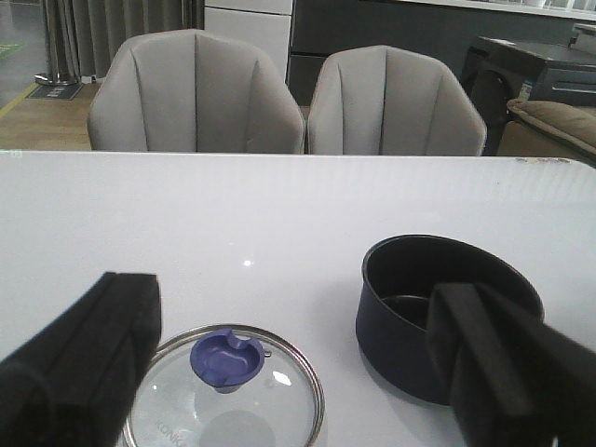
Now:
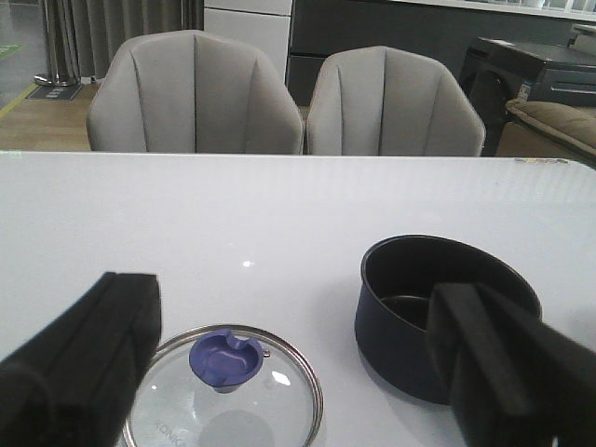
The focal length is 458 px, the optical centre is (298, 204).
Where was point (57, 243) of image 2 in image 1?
[57, 242]
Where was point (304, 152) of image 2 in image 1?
[305, 151]
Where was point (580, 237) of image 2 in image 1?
[582, 236]
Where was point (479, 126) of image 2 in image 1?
[480, 125]
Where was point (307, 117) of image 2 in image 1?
[308, 117]
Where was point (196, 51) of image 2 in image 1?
[196, 50]
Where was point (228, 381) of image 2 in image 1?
[229, 381]
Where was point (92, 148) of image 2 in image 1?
[93, 147]
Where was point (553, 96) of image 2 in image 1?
[554, 95]
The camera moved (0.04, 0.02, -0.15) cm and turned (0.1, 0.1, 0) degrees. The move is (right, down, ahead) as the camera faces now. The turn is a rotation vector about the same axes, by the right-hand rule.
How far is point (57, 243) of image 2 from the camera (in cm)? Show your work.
Match in image 1: (57, 242)
Lens distortion: small
Corrected for the turn = (57, 242) rotated by (-0.1, -0.1, 0) degrees = (56, 243)
Shift in x = 56 - 57 = -1 px, too small to triangulate
Depth by eye ≈ 58.8 cm
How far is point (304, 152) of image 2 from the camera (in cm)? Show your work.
Match in image 1: (305, 151)
Lens distortion: small
Corrected for the turn = (305, 151) rotated by (-0.1, -0.1, 0) degrees = (304, 152)
Shift in x = 304 - 304 = 0 px, too small to triangulate
Depth by eye ≈ 110.8 cm
